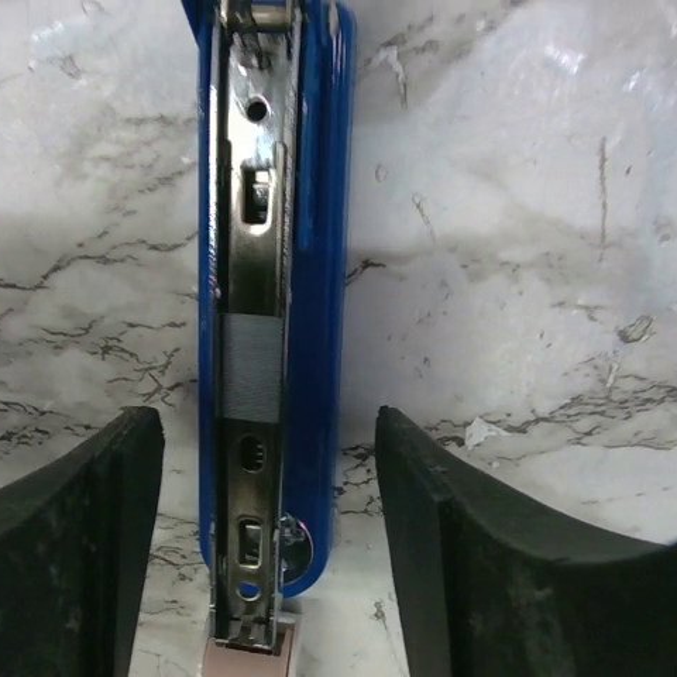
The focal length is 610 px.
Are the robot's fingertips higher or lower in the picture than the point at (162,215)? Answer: The robot's fingertips are lower in the picture.
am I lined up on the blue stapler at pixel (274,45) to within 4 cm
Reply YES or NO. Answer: NO
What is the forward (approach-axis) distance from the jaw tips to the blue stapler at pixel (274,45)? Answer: Close to 0.029 m.
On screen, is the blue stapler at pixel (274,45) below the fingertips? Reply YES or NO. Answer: NO.
